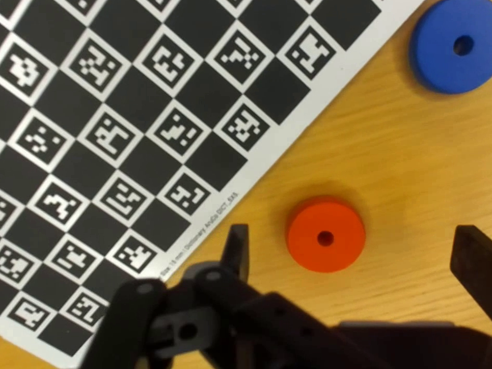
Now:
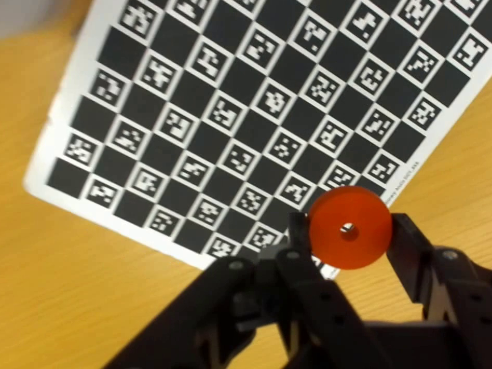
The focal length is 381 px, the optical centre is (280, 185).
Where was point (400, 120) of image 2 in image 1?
[211, 130]
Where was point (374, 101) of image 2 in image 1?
[172, 97]
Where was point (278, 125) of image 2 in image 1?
[31, 105]
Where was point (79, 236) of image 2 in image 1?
out of view
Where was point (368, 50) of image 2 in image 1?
[162, 24]
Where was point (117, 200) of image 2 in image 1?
out of view
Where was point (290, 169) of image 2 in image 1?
[51, 172]
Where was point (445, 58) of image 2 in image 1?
[274, 55]
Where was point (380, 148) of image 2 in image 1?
[183, 164]
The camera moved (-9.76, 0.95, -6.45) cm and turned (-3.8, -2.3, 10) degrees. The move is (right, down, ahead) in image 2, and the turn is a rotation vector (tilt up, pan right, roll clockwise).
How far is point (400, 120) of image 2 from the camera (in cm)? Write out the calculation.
Match in image 1: (211, 130)
Lens distortion: small
With the camera's turn undone = (211, 130) rotated by (3.8, 2.3, -10) degrees = (215, 116)
Disparity in x = 215 - 400 = -185 px
Pixels from centre = 215 - 280 = -65 px
Depth = (focal length × move right - pixels from centre × move ahead) / disparity = (381 × (-9.76) - (-65) × (-6.45)) / (-185) = (-3718.56 - 419.25) / (-185) = -4137.81 / (-185) = 22.4 cm
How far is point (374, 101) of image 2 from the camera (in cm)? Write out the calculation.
Match in image 1: (172, 97)
Lens distortion: small
With the camera's turn undone = (172, 97) rotated by (3.8, 2.3, -10) degrees = (171, 90)
Disparity in x = 171 - 374 = -203 px
Pixels from centre = 171 - 280 = -109 px
Depth = (focal length × move right - pixels from centre × move ahead) / disparity = (381 × (-9.76) - (-109) × (-6.45)) / (-203) = (-3718.56 - 703.05) / (-203) = -4421.61 / (-203) = 21.8 cm
